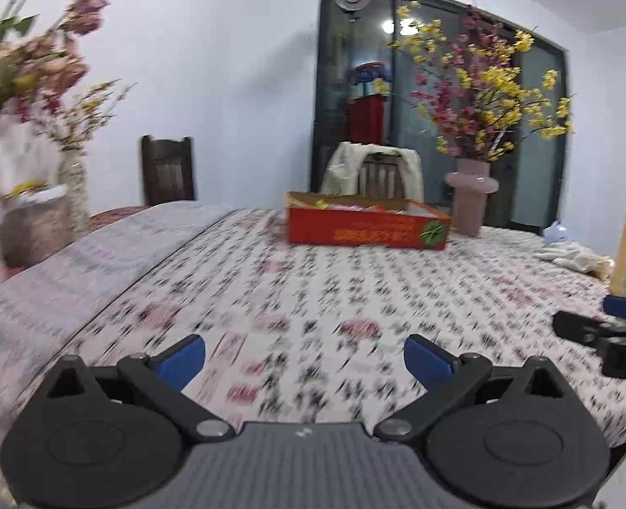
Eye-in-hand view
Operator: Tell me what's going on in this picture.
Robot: A black gripper with blue pads is held open in front of a table covered in a printed cloth, with an open box, flower vases and chairs around it.
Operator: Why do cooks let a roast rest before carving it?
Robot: Resting lets the juices settle back into the meat so that fewer run out when it is cut.
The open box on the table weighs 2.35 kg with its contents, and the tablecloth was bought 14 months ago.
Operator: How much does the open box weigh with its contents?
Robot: 2.35 kg
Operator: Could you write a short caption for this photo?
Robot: A robot gripper faces a patterned table set with a shallow box and vases of flowers.
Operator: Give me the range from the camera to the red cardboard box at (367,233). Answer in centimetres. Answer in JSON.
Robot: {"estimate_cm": 55.6}
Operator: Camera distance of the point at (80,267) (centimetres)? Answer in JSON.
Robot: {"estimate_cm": 35.7}
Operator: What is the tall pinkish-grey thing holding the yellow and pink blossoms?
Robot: It is a flower vase.
